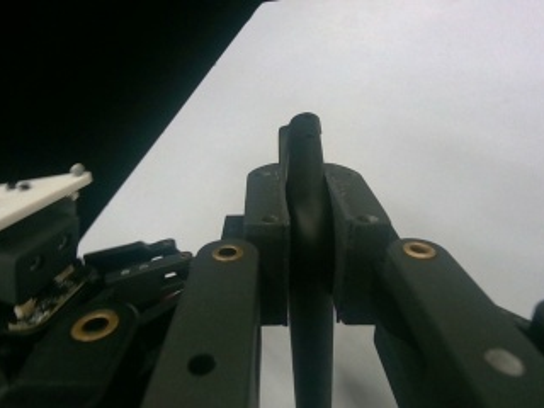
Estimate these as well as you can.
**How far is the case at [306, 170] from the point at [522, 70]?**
25.1 centimeters

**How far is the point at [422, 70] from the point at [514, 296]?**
20.3 centimeters

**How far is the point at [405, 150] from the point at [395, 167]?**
1.7 centimeters

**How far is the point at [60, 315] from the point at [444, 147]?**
26.2 centimeters

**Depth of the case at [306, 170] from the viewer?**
10.3 centimeters

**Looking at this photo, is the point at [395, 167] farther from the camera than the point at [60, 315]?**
yes

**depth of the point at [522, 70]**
26.4 centimeters

